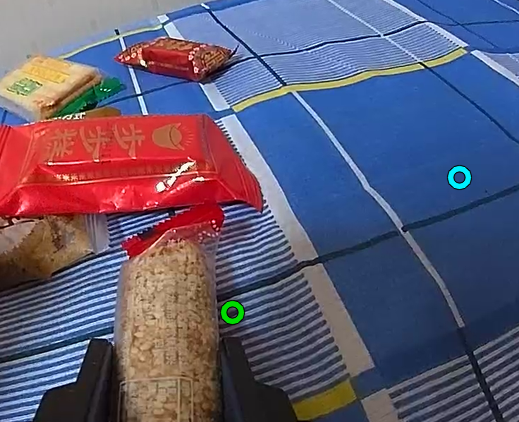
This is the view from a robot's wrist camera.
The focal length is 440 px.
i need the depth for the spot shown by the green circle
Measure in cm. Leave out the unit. 13.8
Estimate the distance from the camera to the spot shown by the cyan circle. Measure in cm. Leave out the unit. 17.3
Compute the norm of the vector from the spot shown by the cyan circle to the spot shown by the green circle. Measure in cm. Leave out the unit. 11.3
